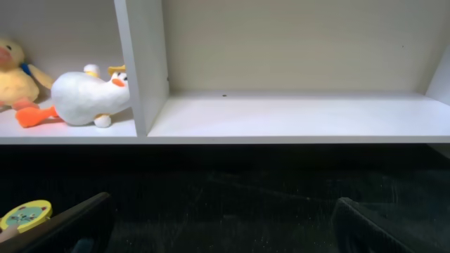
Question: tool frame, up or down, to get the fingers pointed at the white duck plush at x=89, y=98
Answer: down

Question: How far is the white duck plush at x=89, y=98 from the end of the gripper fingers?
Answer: approx. 292 millimeters

